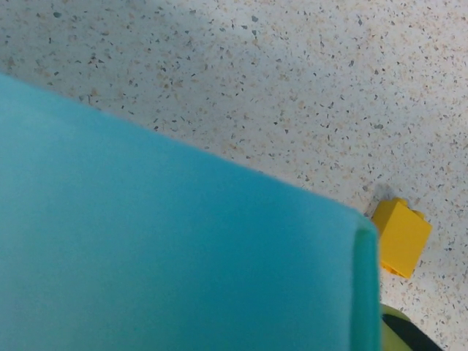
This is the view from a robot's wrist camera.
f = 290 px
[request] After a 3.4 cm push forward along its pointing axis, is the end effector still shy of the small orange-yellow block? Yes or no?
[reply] yes
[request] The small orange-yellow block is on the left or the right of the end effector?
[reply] From what I can see, right.
